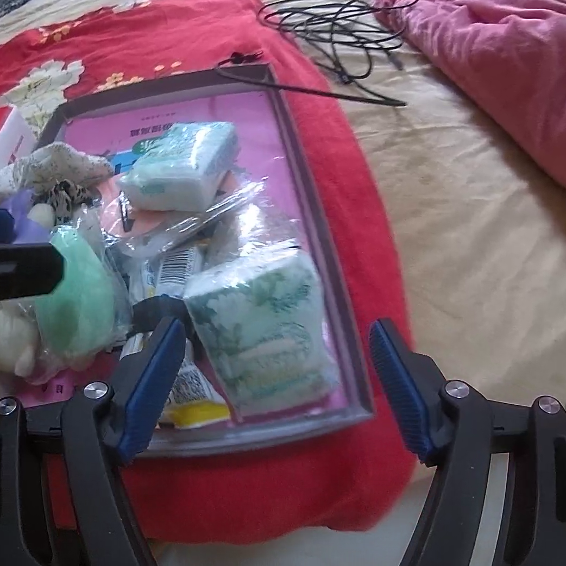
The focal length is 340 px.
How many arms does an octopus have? An octopus has eight arms.
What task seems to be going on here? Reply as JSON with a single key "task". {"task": "using a gripper to pick up or place small items in a tray"}
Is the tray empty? No, the tray has several items in it.
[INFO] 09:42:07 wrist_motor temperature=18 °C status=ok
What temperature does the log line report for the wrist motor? The log line reports a wrist motor temperature of 18 °C.
Jaw opening for the tissue pack seen at 265,325? I need it in cm. 5.4cm or so.
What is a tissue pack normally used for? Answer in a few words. Wiping hands or face
